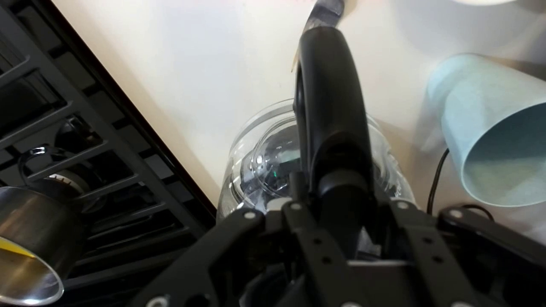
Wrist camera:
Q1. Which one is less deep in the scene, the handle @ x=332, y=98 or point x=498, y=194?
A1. the handle @ x=332, y=98

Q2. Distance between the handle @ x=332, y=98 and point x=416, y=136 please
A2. 9.5 inches

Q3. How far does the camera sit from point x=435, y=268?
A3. 3.3 inches

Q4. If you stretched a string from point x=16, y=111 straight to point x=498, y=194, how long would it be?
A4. 18.5 inches

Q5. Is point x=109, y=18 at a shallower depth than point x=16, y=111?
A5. yes

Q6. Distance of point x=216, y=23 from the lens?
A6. 11.3 inches

